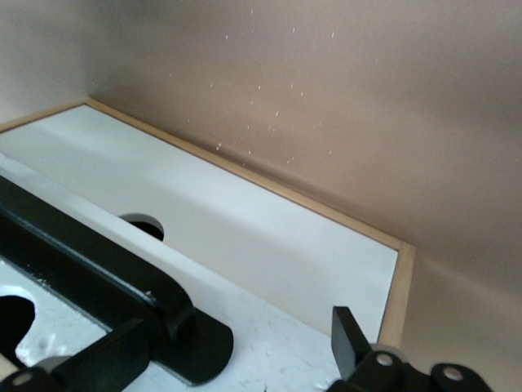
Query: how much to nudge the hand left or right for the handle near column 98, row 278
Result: Left: 0.070 m.
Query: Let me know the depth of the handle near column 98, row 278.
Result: 0.153 m.
